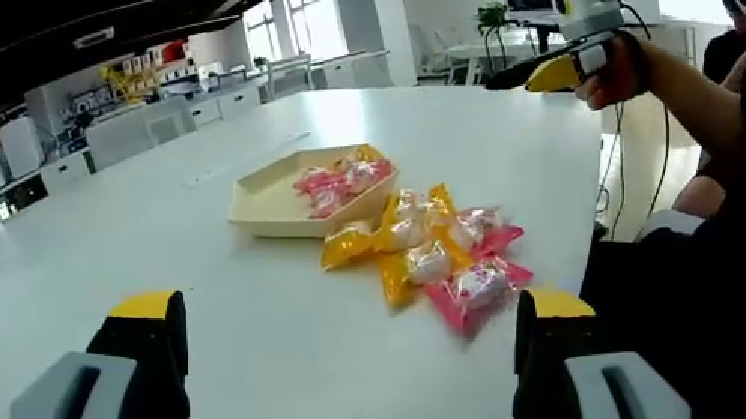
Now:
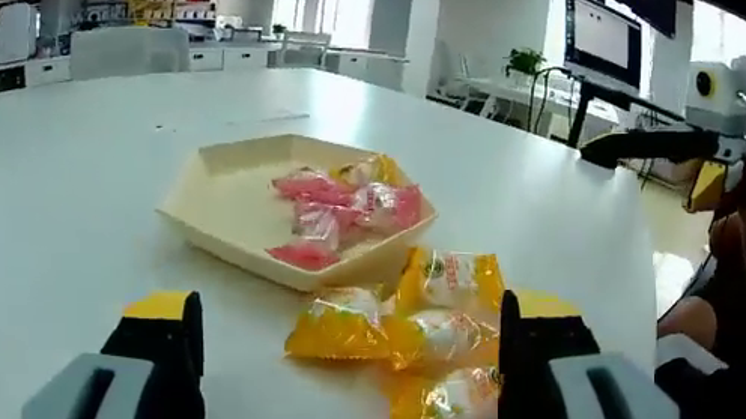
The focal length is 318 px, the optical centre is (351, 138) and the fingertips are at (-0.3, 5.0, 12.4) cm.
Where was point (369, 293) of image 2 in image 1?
[362, 223]
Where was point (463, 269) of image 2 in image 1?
[420, 197]
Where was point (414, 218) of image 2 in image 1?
[384, 176]
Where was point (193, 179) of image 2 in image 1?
[241, 199]
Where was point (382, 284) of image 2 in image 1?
[372, 219]
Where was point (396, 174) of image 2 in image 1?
[372, 154]
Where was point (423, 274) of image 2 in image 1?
[395, 206]
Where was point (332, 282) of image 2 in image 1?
[340, 223]
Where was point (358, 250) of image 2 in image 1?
[353, 201]
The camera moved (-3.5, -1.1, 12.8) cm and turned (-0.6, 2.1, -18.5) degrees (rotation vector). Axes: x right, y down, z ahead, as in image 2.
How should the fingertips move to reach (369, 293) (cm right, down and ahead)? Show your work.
Same point in image 1: (362, 223)
Lens distortion: too large to triangulate
Estimated depth ≈ 15.5 cm
Right of the camera ≈ 1.0 cm
Down from the camera ≈ 8.3 cm
From the fingertips = (right, down, depth) - fingertips = (1.0, 8.3, 15.5) - (-0.3, 5.0, 12.4) = (1.3, 3.3, 3.1) cm
Between the fingers? no
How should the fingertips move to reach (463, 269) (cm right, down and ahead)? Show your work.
Same point in image 1: (420, 197)
Lens distortion: too large to triangulate
Estimated depth ≈ 17.7 cm
Right of the camera ≈ 7.0 cm
Down from the camera ≈ 8.2 cm
From the fingertips = (right, down, depth) - fingertips = (7.0, 8.2, 17.7) - (-0.3, 5.0, 12.4) = (7.3, 3.2, 5.3) cm
Between the fingers? no
